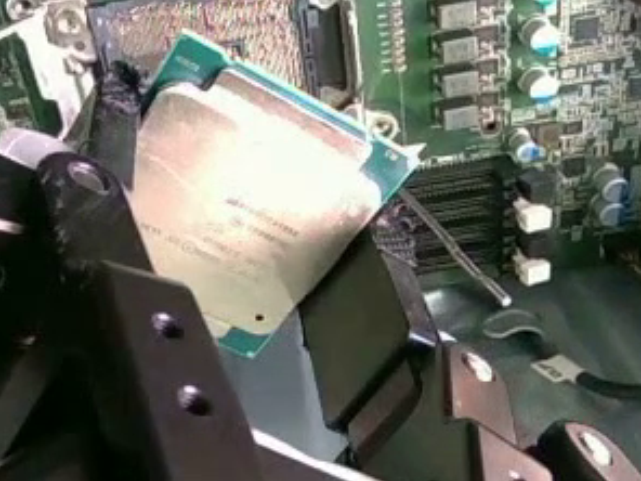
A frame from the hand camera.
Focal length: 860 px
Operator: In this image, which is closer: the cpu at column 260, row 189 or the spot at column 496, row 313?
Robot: the cpu at column 260, row 189
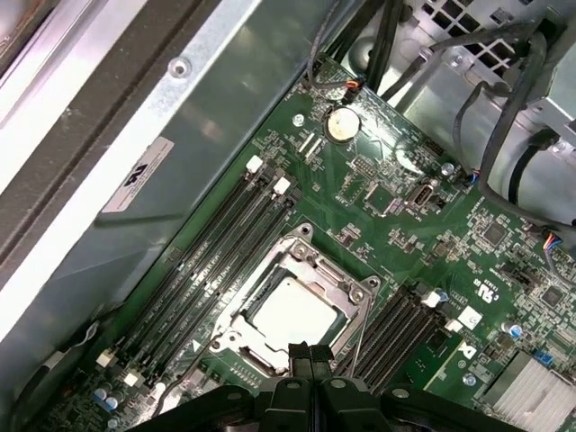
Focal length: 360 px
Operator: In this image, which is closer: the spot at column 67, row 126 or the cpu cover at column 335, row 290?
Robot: the spot at column 67, row 126
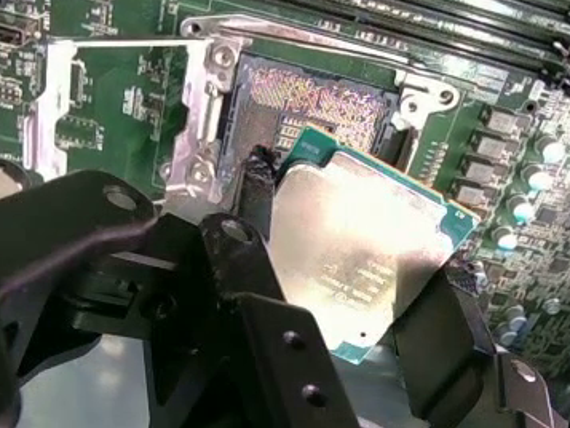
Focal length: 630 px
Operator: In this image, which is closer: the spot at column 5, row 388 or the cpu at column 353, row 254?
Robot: the spot at column 5, row 388
